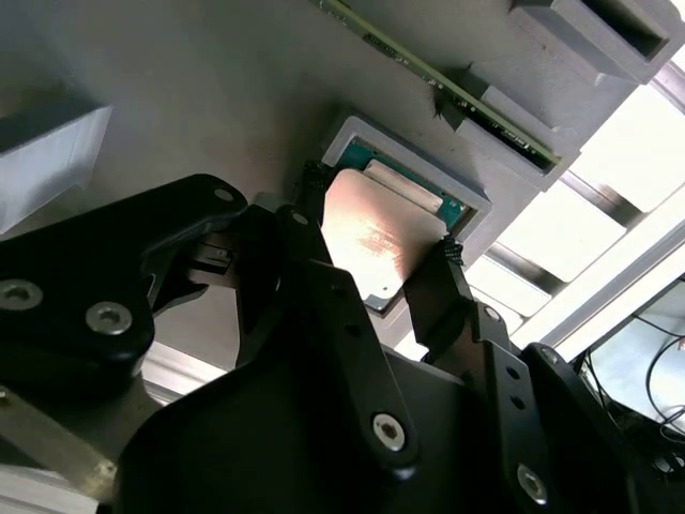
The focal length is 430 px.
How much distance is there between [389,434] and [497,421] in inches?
0.97

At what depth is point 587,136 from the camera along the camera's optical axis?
0.142 m

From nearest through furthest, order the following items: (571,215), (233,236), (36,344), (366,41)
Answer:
1. (36,344)
2. (233,236)
3. (366,41)
4. (571,215)

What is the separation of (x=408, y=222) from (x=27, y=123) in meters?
0.113

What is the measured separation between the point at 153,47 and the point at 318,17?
0.170 ft

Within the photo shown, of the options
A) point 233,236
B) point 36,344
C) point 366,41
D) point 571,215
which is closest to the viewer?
point 36,344

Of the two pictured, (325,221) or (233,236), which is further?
(325,221)

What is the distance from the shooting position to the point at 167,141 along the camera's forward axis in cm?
14.5

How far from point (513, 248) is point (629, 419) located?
170.9 cm

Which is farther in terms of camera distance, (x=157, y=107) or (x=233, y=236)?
(x=157, y=107)

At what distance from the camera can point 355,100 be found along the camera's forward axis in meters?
0.137

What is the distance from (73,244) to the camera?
2.90 inches

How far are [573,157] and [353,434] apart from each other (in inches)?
4.14

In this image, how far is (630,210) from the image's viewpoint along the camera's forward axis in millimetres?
165

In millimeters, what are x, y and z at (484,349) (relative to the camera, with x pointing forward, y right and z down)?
(99, 33, 22)

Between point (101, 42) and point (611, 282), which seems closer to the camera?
point (101, 42)

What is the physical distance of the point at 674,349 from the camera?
3.842ft

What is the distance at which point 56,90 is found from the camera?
0.449 ft

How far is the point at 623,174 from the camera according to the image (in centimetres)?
15.6

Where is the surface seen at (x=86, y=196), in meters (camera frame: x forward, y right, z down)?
(0.157, -0.095, -0.022)

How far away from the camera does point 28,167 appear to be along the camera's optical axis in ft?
0.374

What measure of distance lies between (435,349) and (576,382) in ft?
0.125

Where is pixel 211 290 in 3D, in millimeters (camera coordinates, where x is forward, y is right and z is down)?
(179, -54, 15)
